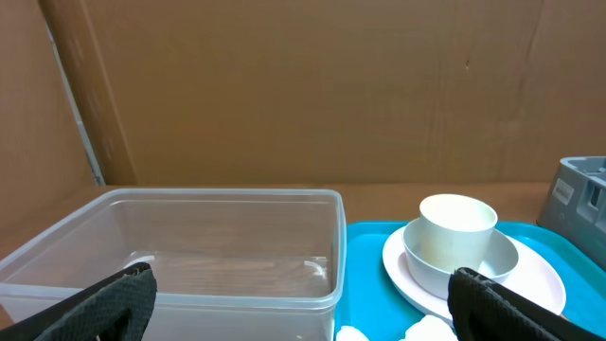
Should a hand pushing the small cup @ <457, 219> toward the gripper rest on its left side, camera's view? no
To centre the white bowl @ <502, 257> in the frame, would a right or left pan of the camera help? right
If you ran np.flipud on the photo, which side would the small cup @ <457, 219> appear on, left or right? right
